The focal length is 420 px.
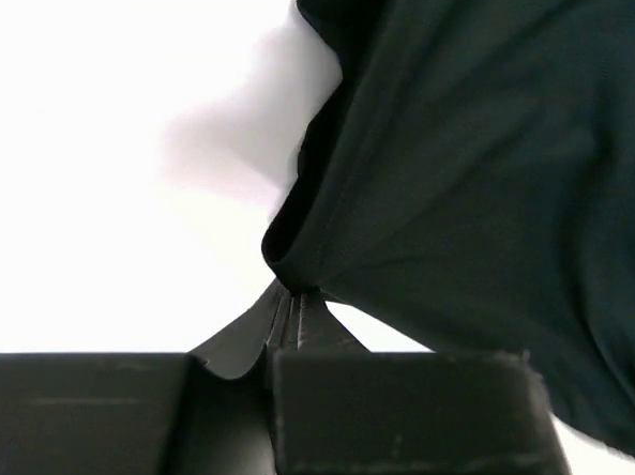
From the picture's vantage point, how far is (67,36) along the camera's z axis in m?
0.180

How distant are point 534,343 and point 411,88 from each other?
21.4cm

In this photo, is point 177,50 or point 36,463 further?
point 177,50

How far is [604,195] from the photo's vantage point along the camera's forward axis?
258mm

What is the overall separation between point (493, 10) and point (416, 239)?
0.126m

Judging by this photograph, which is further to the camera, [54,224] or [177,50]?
[54,224]

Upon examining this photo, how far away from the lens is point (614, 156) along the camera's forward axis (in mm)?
245

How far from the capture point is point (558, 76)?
22.5 cm

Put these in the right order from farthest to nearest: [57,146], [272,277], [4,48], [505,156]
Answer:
[272,277] > [505,156] > [57,146] > [4,48]

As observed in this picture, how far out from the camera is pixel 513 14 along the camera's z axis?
203mm

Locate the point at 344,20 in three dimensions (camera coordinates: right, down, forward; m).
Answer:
(0.012, -0.100, 0.193)

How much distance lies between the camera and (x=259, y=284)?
0.277 meters

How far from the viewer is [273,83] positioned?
205 millimetres

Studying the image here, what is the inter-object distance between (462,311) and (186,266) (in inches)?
7.21

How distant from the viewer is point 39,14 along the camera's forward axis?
174 millimetres

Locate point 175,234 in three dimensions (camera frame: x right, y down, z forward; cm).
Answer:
(-8.4, -0.2, 24.6)

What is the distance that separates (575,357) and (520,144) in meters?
0.190

